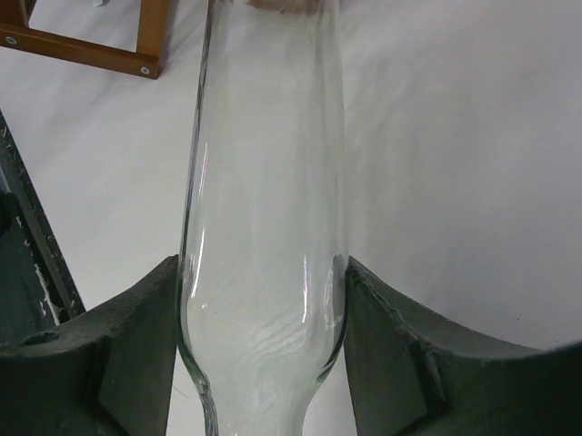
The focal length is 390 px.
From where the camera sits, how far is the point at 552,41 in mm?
211

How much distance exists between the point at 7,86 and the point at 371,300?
55.8 cm

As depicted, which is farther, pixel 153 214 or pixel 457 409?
pixel 153 214

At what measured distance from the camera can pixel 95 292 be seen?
0.28 metres

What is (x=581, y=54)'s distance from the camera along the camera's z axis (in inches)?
7.96

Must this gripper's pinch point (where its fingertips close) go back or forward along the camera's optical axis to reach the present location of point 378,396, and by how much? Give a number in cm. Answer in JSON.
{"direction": "back", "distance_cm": 5.8}

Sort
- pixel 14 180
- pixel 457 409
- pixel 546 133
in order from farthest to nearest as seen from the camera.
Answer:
pixel 14 180, pixel 546 133, pixel 457 409

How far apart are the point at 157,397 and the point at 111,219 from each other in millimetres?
230

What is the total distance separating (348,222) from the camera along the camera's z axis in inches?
8.57

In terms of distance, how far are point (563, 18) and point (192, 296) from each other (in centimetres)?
23.4

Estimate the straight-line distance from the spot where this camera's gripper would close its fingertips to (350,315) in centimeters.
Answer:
4.3

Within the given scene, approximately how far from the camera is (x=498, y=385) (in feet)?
0.16

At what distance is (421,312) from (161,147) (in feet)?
0.86

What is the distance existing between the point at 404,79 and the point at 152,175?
0.624 feet

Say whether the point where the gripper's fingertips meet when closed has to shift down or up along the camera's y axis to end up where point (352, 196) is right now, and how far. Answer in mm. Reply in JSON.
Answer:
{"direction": "up", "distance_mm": 29}

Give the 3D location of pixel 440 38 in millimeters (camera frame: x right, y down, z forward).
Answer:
(89, -107, 239)

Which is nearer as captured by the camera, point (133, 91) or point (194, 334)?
point (194, 334)

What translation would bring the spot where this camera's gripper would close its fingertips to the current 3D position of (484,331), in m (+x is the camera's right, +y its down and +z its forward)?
(0.094, 0.032, 0.024)

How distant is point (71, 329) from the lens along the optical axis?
78 mm

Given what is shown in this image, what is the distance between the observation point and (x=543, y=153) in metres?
0.19

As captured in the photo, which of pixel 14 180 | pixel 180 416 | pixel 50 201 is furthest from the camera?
pixel 14 180

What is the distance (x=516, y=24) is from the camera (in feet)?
0.73

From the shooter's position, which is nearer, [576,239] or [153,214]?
[576,239]

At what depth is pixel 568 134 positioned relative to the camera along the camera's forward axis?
190 millimetres

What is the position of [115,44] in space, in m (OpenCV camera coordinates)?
(-0.182, -0.180, 0.394)

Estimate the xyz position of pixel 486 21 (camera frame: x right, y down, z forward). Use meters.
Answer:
(0.111, -0.112, 0.231)

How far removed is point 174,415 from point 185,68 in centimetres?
26.5
